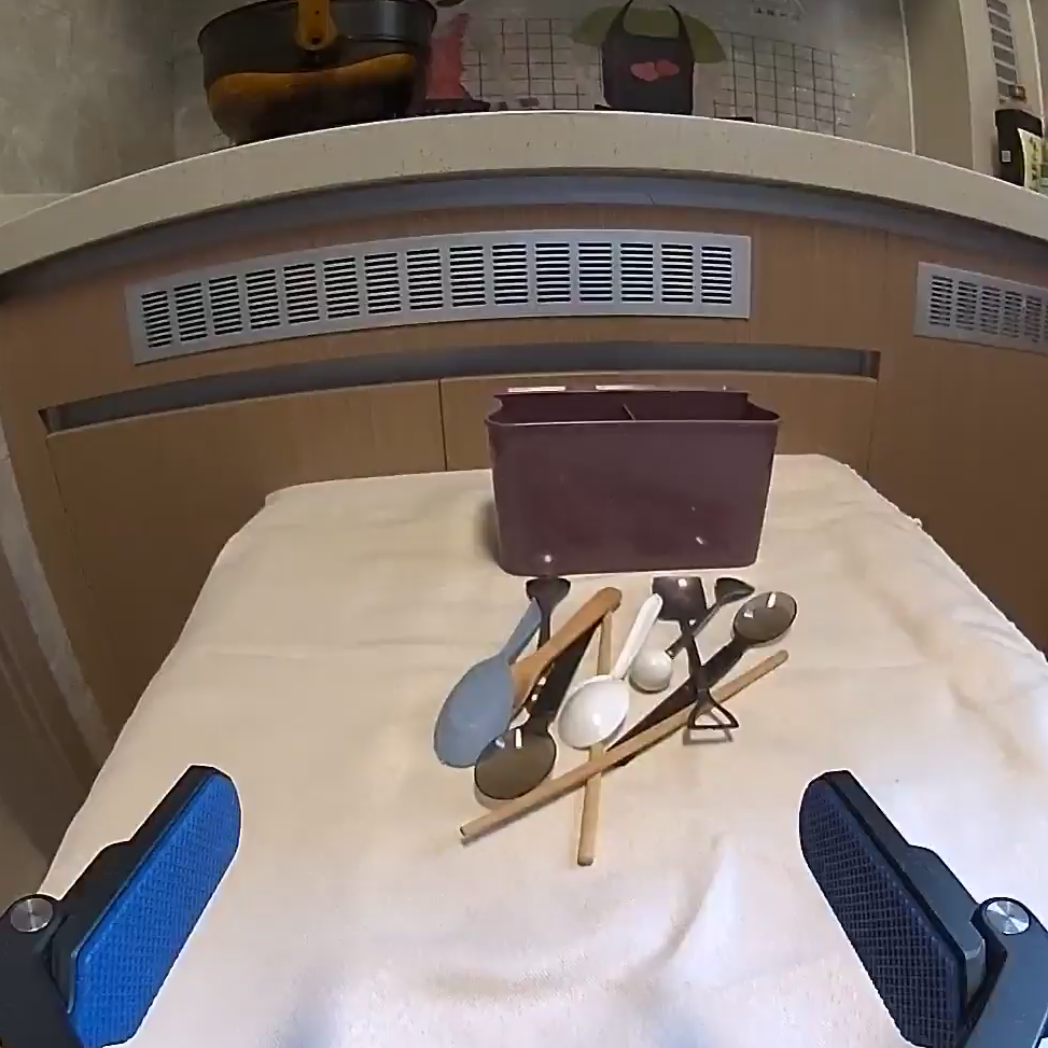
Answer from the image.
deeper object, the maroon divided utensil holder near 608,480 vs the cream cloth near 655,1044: The maroon divided utensil holder.
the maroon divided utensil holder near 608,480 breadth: 17.9 cm.
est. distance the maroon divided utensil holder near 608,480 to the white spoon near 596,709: 15.8 cm.
